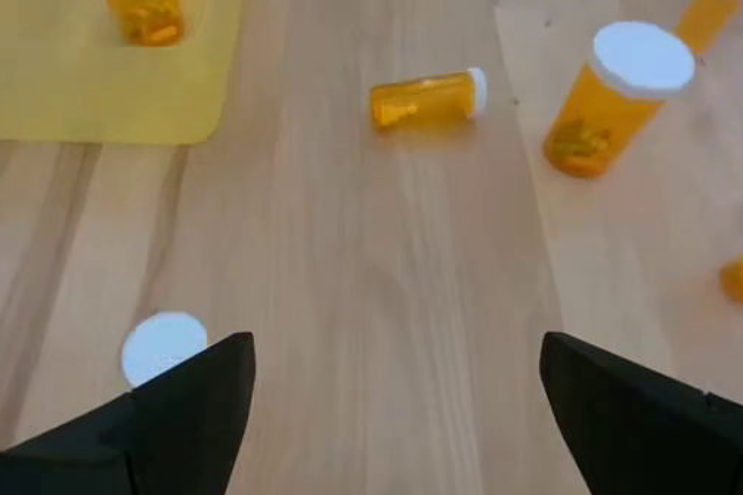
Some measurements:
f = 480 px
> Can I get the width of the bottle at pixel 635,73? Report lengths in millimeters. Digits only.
39
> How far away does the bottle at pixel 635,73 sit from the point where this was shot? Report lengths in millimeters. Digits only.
206
